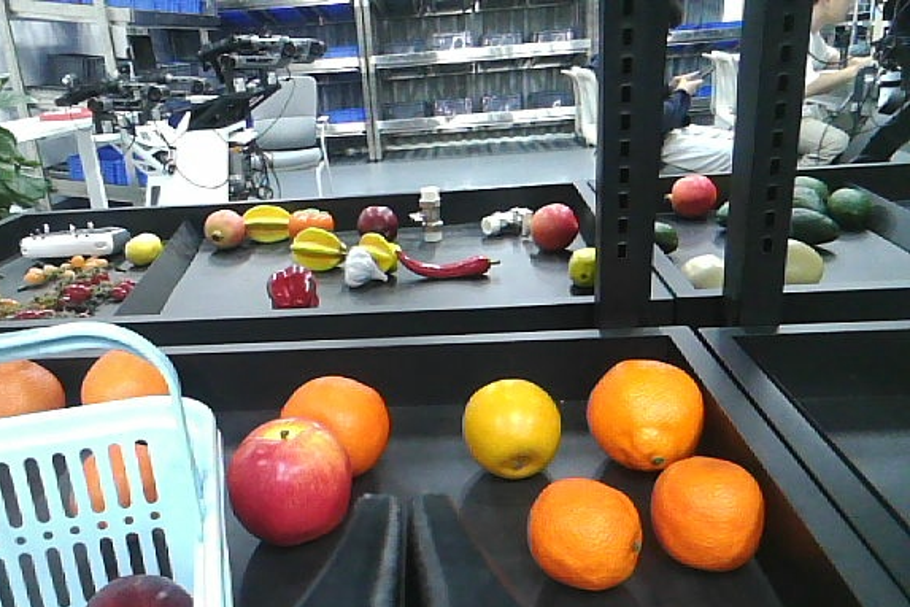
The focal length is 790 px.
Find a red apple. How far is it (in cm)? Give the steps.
Location: (291, 472)
Opposite edges: (279, 418), (301, 542)
Size in pixels = √((301 - 279)² + (542 - 418)²) = 126 px
Actual size ≈ 9.7 cm
Distance = focal length × actual size / size in pixels = 790 × 9.7 / 126 = 60.8 cm
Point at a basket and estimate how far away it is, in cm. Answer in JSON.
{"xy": [5, 549], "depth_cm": 50.2}
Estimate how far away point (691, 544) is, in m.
0.523
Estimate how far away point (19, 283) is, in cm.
138.8
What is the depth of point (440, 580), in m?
0.091
